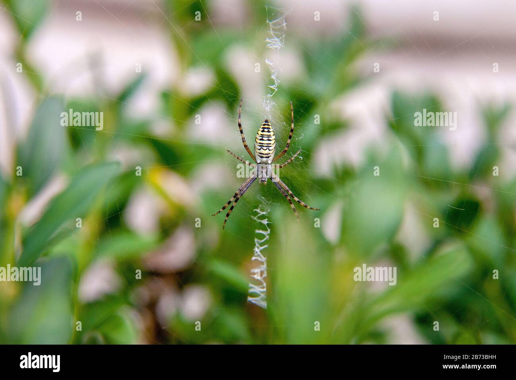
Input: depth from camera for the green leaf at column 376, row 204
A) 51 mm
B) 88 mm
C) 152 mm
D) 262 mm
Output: C)
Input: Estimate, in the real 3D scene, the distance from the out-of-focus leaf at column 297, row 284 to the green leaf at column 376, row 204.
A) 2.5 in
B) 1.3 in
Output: B)
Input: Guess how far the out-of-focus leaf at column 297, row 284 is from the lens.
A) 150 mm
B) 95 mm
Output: A)
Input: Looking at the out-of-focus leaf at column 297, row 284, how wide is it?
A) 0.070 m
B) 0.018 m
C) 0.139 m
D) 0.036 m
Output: B)
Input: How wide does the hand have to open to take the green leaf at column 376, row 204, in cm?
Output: 1.6 cm
